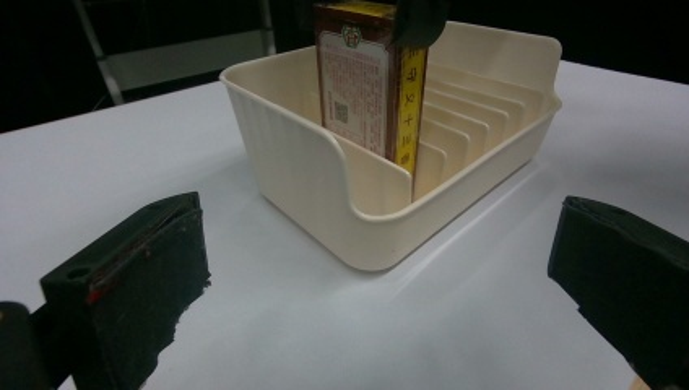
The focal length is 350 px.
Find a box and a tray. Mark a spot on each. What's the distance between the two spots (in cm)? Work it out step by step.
Box: at (371, 70), depth ≈ 17.6 cm
Tray: at (467, 104), depth ≈ 25.2 cm
Offset in the image plane ≈ 7.4 cm
Depth offset = 25.2 - 17.6 = 7.6 cm
Total distance = √(offset in the image plane² + depth offset²) = √(7.4² + 7.6²) = 10.6 cm
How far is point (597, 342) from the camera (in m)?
0.17
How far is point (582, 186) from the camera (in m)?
0.28
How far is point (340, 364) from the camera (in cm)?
16.6
